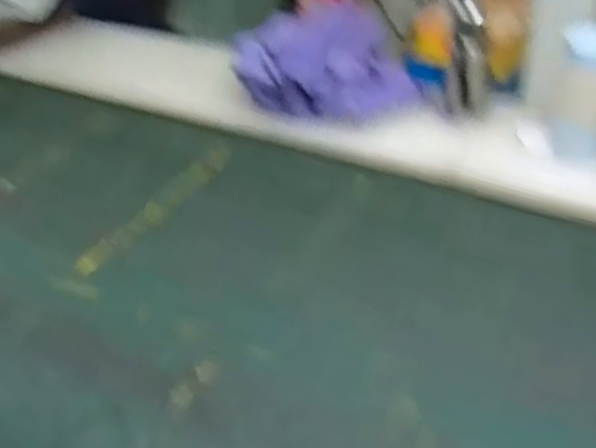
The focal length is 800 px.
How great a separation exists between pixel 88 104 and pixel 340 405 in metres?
0.784

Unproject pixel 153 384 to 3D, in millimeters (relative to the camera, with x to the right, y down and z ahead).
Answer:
(-163, 181, 922)

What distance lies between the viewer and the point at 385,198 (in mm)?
1245

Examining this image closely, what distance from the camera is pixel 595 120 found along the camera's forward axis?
3.845ft

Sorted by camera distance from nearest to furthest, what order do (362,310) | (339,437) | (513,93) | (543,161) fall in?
(339,437), (362,310), (543,161), (513,93)

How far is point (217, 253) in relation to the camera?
1114 millimetres

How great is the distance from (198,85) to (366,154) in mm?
367

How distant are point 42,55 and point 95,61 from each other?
117 millimetres

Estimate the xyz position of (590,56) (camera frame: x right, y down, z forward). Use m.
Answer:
(0.424, -0.243, 1.130)

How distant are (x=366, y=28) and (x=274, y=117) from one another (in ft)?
0.822

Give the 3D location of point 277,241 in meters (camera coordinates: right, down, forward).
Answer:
(-0.029, 0.025, 1.150)

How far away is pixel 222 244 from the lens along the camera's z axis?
3.720 feet

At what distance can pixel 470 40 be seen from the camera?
126.1 cm

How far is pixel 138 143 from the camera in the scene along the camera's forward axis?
135.7 cm

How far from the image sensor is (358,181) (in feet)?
4.244

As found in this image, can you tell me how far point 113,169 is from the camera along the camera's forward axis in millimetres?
1304

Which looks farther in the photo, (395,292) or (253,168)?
(253,168)

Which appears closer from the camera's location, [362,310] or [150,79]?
[362,310]

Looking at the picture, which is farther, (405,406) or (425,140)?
(425,140)

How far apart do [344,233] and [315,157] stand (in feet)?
0.702

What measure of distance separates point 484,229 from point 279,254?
30.4cm

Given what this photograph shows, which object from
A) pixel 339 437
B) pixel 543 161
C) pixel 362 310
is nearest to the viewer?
pixel 339 437

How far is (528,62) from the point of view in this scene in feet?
4.304
